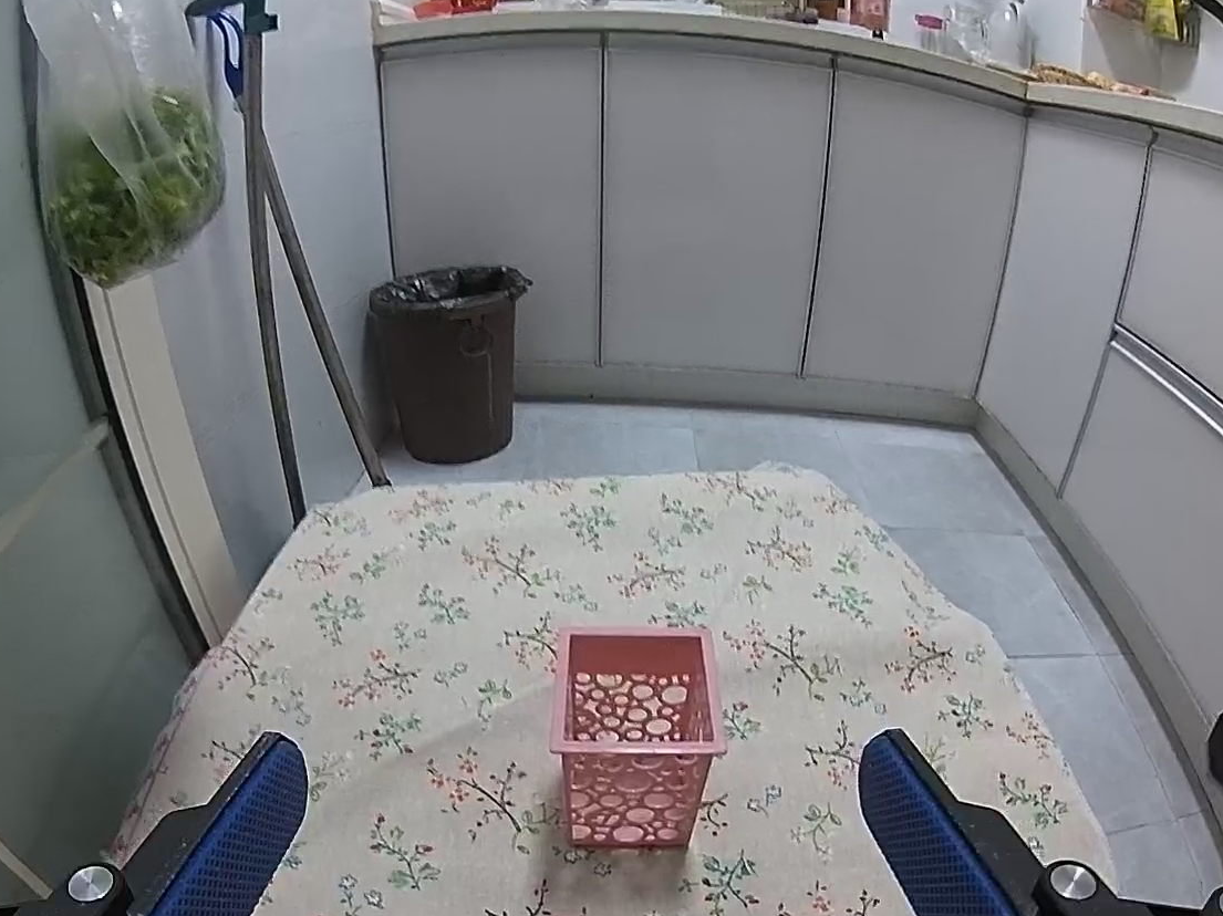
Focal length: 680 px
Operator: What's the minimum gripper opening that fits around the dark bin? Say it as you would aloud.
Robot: Twenty-two centimetres.
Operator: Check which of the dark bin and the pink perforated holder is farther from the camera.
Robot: The dark bin.
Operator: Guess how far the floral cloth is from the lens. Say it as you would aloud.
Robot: Thirty-two centimetres.
